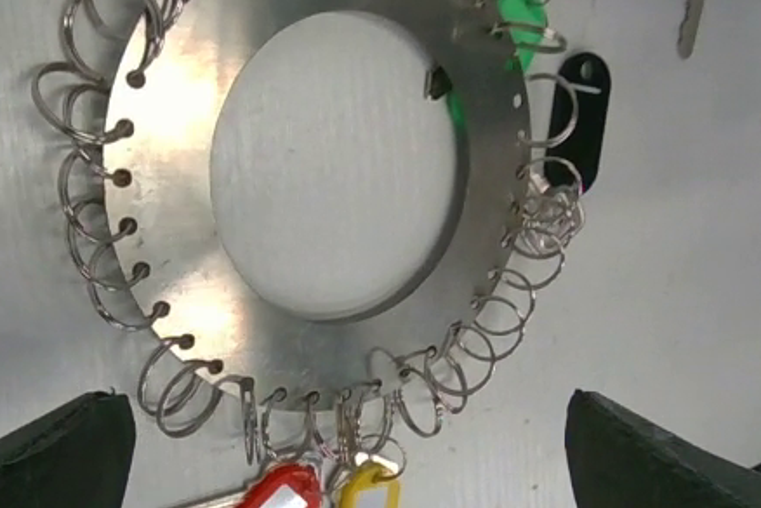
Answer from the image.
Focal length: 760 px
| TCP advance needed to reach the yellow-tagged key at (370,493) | 24mm |
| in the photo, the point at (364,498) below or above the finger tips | below |
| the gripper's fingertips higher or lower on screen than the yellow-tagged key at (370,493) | higher |
